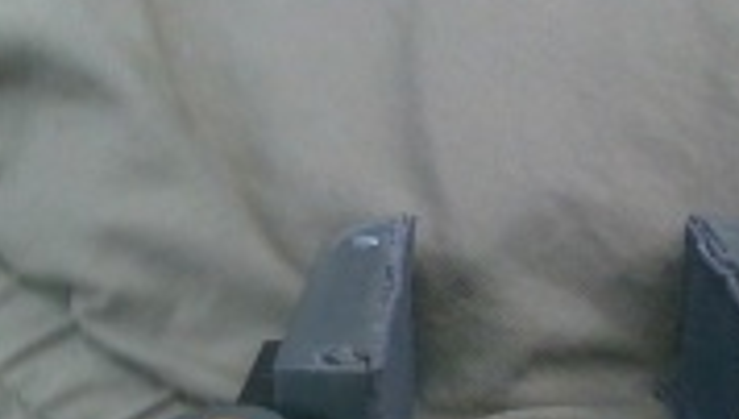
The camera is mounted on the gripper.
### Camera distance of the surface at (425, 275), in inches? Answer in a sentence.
The surface at (425, 275) sits 4.1 inches from the camera.

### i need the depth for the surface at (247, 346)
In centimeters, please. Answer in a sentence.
The surface at (247, 346) is at a depth of 11.2 centimeters.

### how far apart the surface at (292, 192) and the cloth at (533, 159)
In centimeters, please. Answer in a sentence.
The distance from the surface at (292, 192) to the cloth at (533, 159) is 3.1 centimeters.

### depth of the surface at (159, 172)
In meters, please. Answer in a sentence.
Measured from the camera, the surface at (159, 172) is 0.128 meters away.

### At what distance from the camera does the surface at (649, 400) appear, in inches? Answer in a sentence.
The camera is separated from the surface at (649, 400) by 3.8 inches.

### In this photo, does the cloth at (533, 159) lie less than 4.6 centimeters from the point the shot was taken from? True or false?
False

